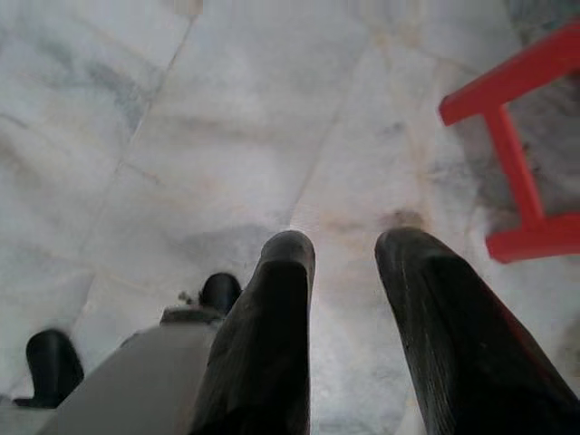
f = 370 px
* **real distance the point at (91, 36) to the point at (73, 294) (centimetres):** 47.4
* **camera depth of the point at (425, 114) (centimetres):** 71.5
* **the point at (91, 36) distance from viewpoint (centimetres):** 68.1
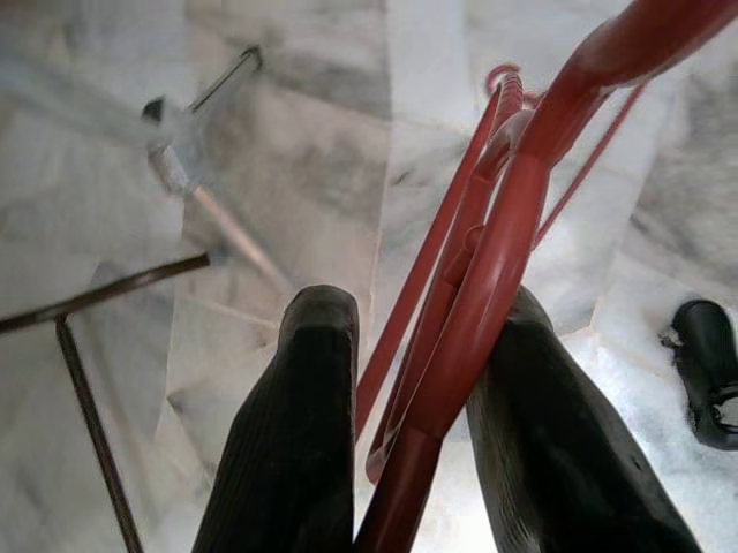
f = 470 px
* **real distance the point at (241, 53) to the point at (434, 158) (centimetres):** 35.1
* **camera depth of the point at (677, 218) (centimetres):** 62.8
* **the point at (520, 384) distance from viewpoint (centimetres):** 6.4
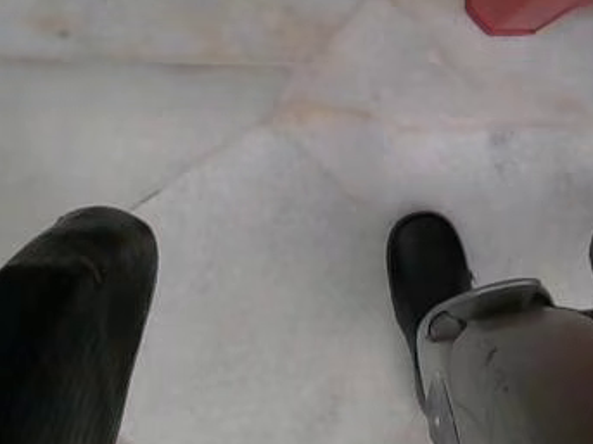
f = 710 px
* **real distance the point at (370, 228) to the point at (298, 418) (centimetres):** 18.8
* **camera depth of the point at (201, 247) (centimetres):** 65.1
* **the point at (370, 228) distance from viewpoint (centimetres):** 63.6
